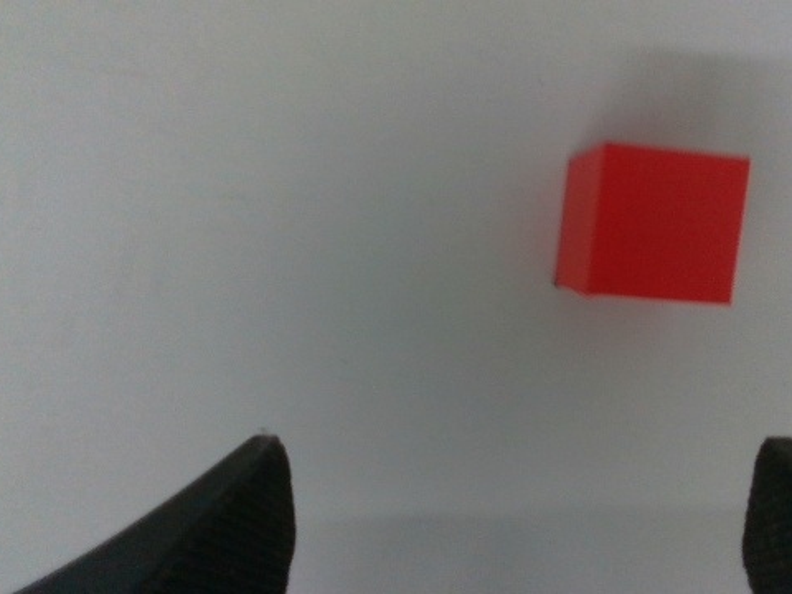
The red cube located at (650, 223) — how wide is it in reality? approx. 6.5 centimetres
